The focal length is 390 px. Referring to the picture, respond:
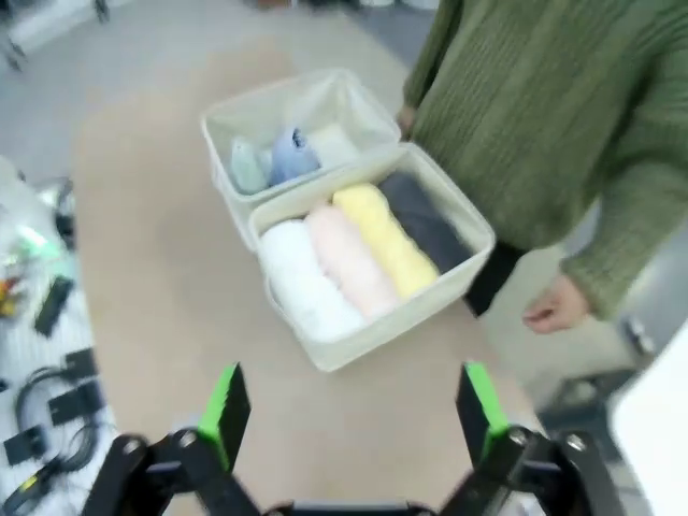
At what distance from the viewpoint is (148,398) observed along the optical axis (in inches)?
20.78

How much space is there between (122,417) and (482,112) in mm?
724

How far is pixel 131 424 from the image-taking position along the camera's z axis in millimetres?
506

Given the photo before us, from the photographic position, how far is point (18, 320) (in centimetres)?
70.9

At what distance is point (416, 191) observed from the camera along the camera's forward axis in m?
0.597

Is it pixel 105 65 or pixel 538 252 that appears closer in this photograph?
pixel 538 252

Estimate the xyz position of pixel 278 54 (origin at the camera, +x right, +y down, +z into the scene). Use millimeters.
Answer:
(-172, -553, 901)

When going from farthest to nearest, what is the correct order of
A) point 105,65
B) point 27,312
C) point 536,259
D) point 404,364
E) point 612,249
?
1. point 105,65
2. point 536,259
3. point 27,312
4. point 404,364
5. point 612,249

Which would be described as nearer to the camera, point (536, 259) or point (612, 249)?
point (612, 249)

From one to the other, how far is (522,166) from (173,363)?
612 mm

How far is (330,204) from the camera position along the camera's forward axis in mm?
606

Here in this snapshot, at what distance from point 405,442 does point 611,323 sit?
5.286ft

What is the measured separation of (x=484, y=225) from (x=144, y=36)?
3.177 m

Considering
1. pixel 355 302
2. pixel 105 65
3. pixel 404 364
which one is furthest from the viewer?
pixel 105 65

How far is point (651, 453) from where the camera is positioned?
499 millimetres

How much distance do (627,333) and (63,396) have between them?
86.16 inches

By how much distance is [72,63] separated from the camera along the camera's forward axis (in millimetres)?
2334

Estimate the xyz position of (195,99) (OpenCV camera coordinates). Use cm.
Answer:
(-35.6, -39.8, 82.1)

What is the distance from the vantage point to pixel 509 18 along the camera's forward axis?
0.415 m

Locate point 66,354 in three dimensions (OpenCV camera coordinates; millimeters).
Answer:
(-614, 192, 688)

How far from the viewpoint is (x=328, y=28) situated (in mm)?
2430

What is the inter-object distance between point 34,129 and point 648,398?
3376 millimetres
